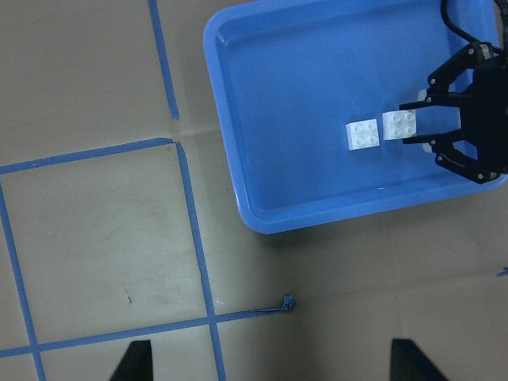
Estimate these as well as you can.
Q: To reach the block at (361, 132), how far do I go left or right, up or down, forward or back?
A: Estimate: 0.130 m to the right, 0.110 m up and 0.320 m forward.
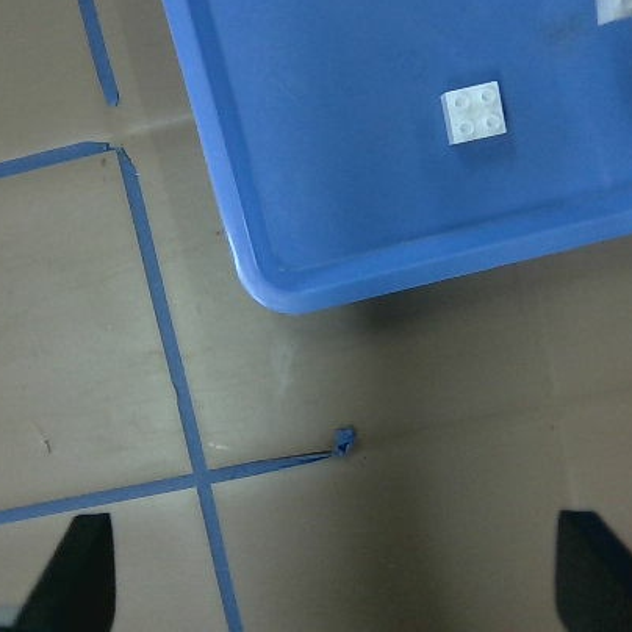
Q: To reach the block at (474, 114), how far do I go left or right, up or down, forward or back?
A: Estimate: 0.106 m to the right, 0.116 m up and 0.300 m forward.
